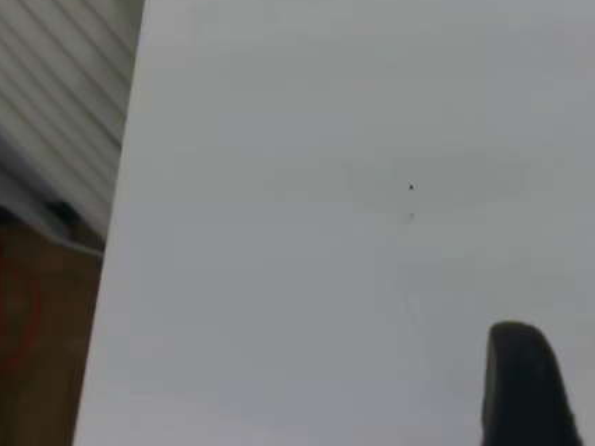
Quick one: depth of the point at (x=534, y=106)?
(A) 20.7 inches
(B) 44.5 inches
A
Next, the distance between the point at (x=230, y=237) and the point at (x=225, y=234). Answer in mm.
4 millimeters.
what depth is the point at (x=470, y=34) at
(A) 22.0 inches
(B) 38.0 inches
A
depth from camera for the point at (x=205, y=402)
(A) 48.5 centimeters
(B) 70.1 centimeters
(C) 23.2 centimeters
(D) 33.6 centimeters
A
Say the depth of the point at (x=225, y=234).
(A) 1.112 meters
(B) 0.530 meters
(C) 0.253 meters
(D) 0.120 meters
B
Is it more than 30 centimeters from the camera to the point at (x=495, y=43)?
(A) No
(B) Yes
B
